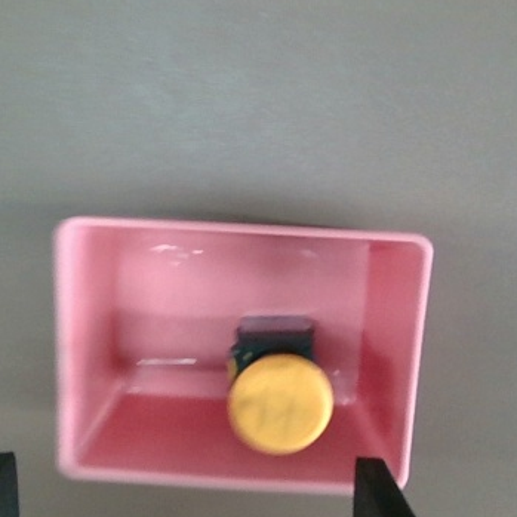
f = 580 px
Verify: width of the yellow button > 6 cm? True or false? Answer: False.
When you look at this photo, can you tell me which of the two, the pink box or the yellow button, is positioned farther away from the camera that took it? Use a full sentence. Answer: Of the pink box and the yellow button, the one farther from the camera is the pink box.
